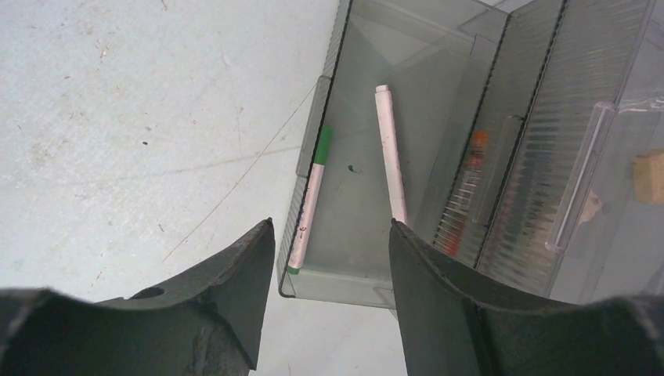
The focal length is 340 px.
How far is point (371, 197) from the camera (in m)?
0.297
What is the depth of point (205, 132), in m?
0.259
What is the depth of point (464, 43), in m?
0.294
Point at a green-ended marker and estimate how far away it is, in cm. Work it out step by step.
Location: (296, 260)
Edge pixels: (293, 273), (328, 127)
Apparent span = sqrt((328 - 293)^2 + (273 - 127)^2) = 150 px
Real span: about 12.3 cm
Distance = focal length * real span / apparent span = 340 * 12.3 / 150 = 27.9 cm
